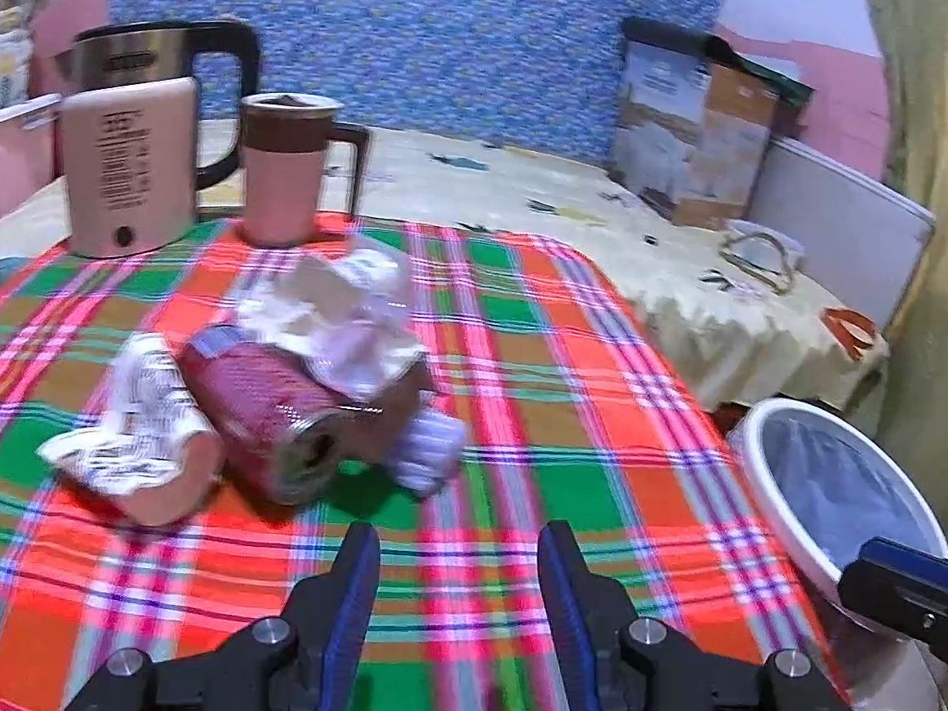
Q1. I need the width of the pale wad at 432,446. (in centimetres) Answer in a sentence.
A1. Edge to edge, the pale wad at 432,446 spans 3.0 centimetres.

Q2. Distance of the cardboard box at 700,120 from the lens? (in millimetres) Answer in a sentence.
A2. The cardboard box at 700,120 has a depth from the camera of 1056 millimetres.

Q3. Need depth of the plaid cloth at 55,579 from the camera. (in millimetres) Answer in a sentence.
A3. The plaid cloth at 55,579 appears at a camera distance of 150 millimetres.

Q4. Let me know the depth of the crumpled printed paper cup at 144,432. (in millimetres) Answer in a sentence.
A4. The crumpled printed paper cup at 144,432 has a depth from the camera of 194 millimetres.

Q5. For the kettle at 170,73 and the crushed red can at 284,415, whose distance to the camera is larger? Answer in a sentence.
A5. Given the kettle at 170,73 and the crushed red can at 284,415, the farther one from the lens is the kettle.

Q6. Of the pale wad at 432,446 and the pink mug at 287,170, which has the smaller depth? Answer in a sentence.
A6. Between the pink mug at 287,170 and the pale wad at 432,446, the nearer to the camera turns out to be the pale wad.

